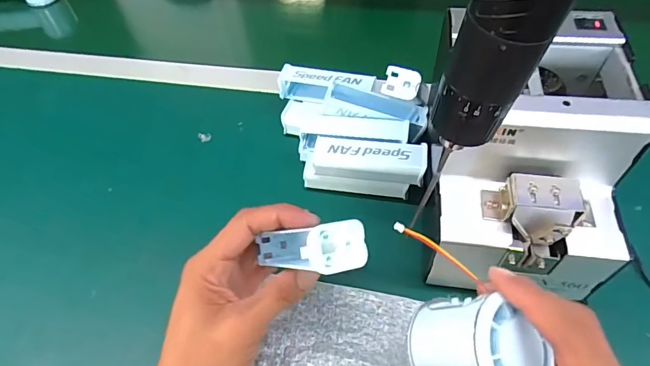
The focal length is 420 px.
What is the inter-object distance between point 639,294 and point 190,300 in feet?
1.120

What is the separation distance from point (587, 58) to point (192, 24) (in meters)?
2.061

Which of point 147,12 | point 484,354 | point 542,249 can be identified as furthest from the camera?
point 147,12

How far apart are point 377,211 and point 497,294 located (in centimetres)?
21.1

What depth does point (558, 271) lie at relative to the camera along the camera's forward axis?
31.6 centimetres

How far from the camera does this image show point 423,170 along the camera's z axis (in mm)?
367

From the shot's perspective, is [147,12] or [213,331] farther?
[147,12]

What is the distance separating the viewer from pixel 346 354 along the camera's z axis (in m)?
0.322

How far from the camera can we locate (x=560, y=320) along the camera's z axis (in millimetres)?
196

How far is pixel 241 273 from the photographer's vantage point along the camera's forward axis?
12.30 inches

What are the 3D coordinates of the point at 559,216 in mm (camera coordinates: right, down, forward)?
(154, 22, 280)

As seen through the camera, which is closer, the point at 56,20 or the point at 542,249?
the point at 542,249

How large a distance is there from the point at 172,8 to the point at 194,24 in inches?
5.24

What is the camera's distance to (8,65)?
575mm

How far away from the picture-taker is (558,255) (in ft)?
0.941

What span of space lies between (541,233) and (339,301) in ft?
0.530

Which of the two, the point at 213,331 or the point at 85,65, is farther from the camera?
the point at 85,65

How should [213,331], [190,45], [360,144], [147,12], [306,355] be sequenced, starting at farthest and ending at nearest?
[190,45]
[147,12]
[360,144]
[306,355]
[213,331]

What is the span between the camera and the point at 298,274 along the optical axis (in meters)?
0.291

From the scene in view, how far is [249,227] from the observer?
0.282 m

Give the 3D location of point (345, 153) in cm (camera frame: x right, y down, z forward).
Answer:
(1.8, -2.7, 38.2)

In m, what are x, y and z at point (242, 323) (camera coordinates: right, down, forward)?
(-0.051, 0.087, 0.261)

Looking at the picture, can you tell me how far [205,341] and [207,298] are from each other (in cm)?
2.7
